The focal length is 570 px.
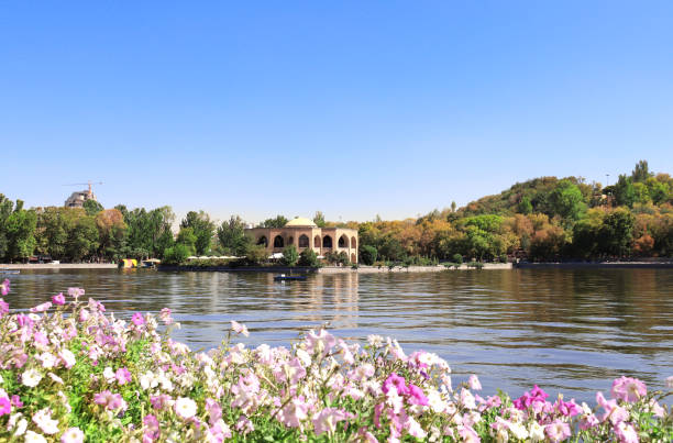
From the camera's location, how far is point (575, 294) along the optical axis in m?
34.5

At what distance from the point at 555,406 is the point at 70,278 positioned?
2180 inches

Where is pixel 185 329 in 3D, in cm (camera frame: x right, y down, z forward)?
(-485, 345, 1836)

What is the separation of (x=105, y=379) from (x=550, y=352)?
12.2 m

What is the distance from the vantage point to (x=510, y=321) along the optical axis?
21094 mm

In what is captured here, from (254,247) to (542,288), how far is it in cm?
4363

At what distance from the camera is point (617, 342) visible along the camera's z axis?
16016 millimetres

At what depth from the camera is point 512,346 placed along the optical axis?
1540cm

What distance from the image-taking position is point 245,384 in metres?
4.10

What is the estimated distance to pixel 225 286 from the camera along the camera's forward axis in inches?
1710

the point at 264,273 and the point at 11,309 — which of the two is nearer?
the point at 11,309

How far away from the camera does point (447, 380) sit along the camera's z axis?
4.80 m

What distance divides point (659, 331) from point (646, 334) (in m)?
1.01

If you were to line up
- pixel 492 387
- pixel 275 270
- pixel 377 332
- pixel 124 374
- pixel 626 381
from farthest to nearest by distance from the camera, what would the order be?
1. pixel 275 270
2. pixel 377 332
3. pixel 492 387
4. pixel 124 374
5. pixel 626 381

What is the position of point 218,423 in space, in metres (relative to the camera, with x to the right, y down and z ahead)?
(-0.65, 1.12, 3.16)

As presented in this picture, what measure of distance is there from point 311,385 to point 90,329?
3810mm

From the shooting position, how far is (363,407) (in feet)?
12.7

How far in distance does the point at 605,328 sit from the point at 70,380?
18106 mm

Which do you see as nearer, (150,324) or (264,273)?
(150,324)

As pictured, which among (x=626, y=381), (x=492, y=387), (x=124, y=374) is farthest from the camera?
(x=492, y=387)

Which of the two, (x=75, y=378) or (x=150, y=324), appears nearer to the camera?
(x=75, y=378)

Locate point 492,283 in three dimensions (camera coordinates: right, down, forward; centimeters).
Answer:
(1325, 525, 4878)

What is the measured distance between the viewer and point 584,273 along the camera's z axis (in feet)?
221
